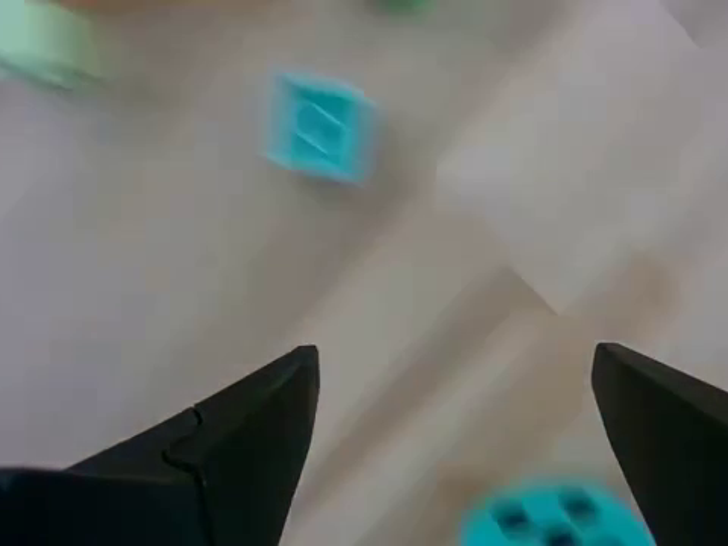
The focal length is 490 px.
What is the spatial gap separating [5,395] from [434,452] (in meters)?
0.197

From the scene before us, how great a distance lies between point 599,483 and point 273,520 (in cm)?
22.9

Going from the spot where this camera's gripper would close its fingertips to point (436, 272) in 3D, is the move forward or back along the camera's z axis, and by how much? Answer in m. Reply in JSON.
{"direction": "forward", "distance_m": 0.115}

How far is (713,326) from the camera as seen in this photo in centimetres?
23.1

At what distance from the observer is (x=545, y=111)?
0.208 metres

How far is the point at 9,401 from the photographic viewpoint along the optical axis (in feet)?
0.765

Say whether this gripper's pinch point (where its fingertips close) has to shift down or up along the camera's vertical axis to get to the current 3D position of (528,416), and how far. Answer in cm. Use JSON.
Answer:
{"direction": "down", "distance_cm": 5.2}

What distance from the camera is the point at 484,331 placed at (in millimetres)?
229

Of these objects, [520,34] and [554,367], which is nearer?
[520,34]

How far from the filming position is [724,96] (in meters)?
0.207

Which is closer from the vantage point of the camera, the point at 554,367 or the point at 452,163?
the point at 452,163

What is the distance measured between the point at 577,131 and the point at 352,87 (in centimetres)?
10.0

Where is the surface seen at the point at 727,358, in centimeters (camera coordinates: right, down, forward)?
(18.9, 4.5, 23.4)

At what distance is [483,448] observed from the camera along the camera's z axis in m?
0.243

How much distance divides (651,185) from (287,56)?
0.171m

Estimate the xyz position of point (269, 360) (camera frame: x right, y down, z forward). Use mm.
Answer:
(-43, 40, 231)

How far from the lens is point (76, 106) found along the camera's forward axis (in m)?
0.207

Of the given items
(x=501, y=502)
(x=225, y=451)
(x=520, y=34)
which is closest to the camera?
(x=225, y=451)

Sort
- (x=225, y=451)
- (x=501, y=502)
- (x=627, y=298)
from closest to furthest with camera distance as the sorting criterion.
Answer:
(x=225, y=451) → (x=627, y=298) → (x=501, y=502)

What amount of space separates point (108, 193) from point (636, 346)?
25.2cm

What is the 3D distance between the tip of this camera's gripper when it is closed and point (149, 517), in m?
0.071

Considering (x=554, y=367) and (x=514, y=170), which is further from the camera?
(x=554, y=367)

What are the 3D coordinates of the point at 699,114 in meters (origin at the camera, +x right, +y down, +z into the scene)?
(0.154, -0.073, 0.209)

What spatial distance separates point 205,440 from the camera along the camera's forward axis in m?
0.066

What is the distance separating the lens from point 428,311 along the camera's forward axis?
8.94 inches

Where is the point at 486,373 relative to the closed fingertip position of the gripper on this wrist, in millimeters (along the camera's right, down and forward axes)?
(38, 29, 127)

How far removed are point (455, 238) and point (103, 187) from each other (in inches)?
5.88
